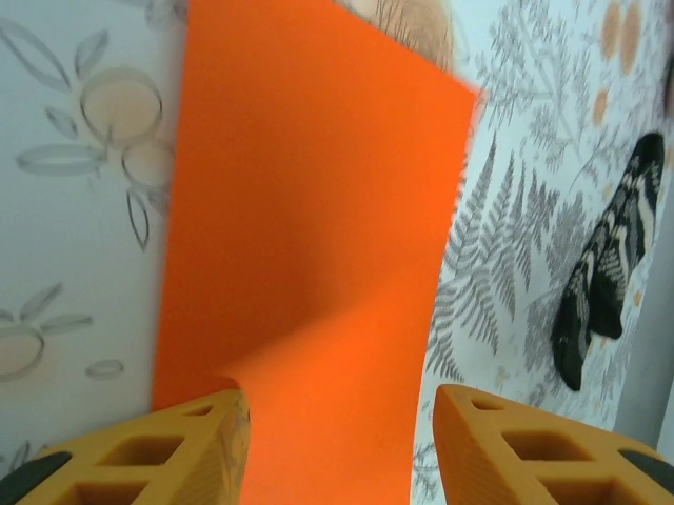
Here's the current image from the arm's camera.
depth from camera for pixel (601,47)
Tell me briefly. The camera sees pixel (601,47) at a depth of 21.5 cm.
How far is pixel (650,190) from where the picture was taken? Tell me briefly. Pixel (650,190) has a depth from the camera of 30.4 cm.
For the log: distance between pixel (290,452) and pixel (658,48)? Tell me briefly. distance from pixel (290,452) to pixel (658,48) is roughly 36.5 cm
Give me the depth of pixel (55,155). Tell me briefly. The estimated depth of pixel (55,155) from the camera is 6.2 cm.
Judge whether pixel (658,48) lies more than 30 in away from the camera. no
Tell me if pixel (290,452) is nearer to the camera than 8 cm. no
